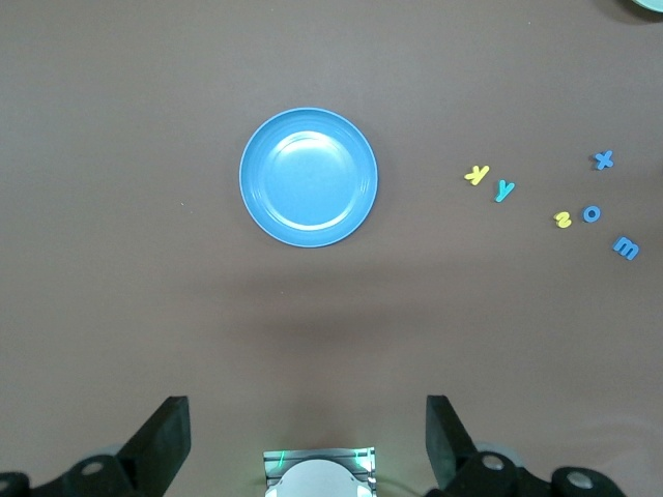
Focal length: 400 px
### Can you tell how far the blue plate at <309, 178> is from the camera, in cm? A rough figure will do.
It's 59 cm away.

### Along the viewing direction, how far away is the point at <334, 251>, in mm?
Around 621 mm.

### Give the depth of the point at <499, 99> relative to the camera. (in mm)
I'd say 575 mm.

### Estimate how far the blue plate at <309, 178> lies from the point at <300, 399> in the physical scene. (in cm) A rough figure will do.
Roughly 37 cm.

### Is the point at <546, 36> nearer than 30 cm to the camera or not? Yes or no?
No.

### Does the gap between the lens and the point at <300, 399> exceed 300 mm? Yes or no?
Yes.

